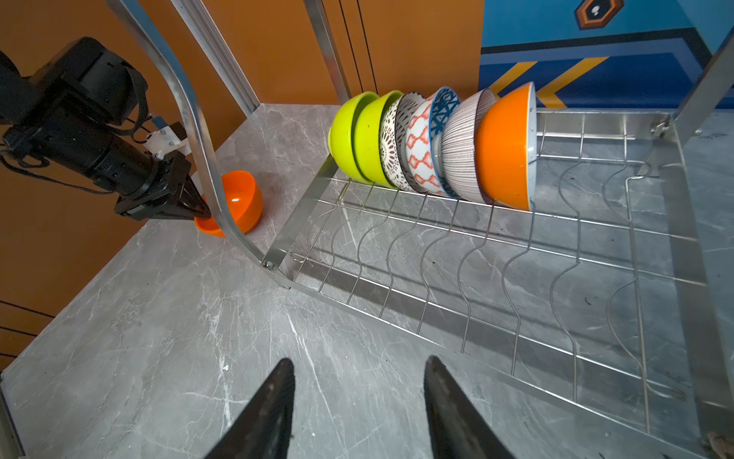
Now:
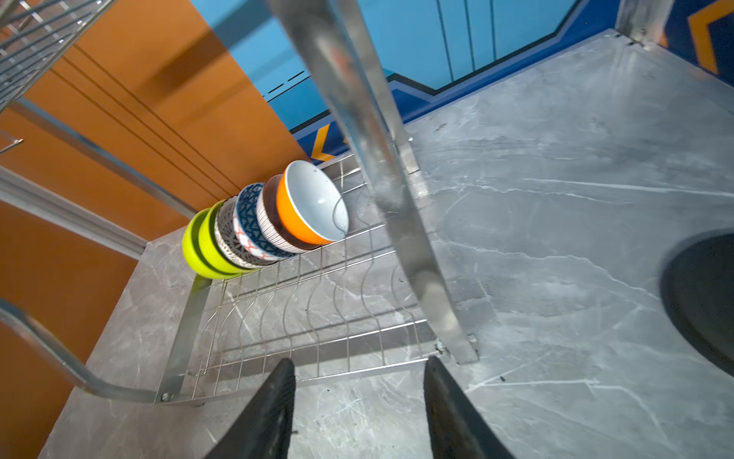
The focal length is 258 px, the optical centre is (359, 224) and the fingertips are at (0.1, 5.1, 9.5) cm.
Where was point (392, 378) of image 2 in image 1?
[542, 408]
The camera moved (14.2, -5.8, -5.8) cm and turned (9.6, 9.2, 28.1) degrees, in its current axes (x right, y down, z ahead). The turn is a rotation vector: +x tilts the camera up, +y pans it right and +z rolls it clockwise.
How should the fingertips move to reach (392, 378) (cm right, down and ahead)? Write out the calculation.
Match in image 1: (542, 408)
Lens distortion: small
With the camera's turn undone = (542, 408) rotated by (-9.6, -9.2, -28.1) degrees = (572, 349)
Parallax in x = 572 − 392 = 180 px
Pixels from centre = 572 − 359 = 213 px
Depth = (focal length × move right − pixels from centre × move ahead) ÷ parallax = (258 × 14.2 − 213 × (-5.8)) ÷ 180 = (3663.6 − (-1235.4)) ÷ 180 = 4899 ÷ 180 = 27.2 cm
Right of the camera ≈ 3.5 cm
Down from the camera ≈ 15.2 cm
From the fingertips = (right, down, depth) − fingertips = (3.5, 15.2, 27.2) − (0.1, 5.1, 9.5) = (3.4, 10.1, 17.7) cm
If I closed now, would that point be between the fingertips? no
